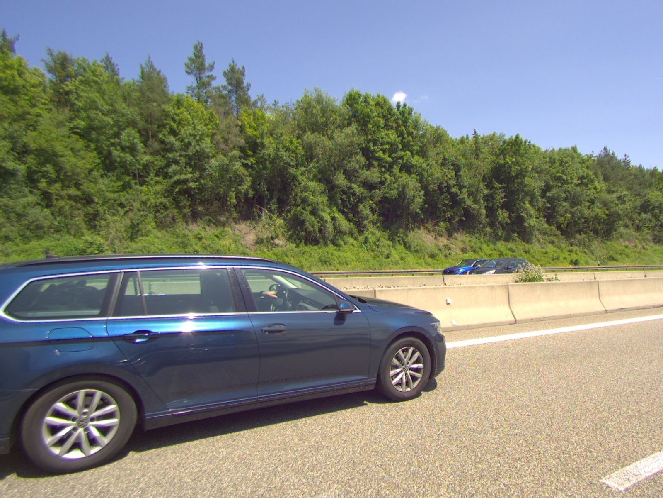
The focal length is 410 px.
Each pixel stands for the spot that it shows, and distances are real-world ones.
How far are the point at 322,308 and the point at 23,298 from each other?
224 centimetres

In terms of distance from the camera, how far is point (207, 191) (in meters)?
35.8

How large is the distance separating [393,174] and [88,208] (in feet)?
88.4

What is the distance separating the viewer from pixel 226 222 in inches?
1395

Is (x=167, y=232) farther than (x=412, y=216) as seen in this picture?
No

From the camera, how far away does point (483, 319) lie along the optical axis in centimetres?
822

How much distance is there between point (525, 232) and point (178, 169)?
42372mm

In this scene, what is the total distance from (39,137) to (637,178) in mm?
88539

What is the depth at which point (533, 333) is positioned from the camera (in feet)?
24.0

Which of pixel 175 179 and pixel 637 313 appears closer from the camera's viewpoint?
pixel 637 313

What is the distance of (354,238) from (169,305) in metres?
36.5

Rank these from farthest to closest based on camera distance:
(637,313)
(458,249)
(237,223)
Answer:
1. (458,249)
2. (237,223)
3. (637,313)

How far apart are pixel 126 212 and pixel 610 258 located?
58.7 m

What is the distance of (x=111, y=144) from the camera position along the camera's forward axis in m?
31.1

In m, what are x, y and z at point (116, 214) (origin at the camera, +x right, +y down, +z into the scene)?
(-15.44, -2.38, 30.54)

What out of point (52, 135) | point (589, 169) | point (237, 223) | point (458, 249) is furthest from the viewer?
point (589, 169)

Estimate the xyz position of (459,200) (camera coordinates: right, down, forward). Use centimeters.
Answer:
(1540, -561, 4816)

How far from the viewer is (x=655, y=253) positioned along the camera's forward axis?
61067 millimetres

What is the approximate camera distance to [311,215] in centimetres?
3656

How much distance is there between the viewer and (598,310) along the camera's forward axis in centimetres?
1004

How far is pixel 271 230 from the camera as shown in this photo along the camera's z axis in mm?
36221

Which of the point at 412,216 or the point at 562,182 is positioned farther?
the point at 562,182

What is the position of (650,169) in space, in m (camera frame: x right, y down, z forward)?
(61.73, -14.85, 75.17)
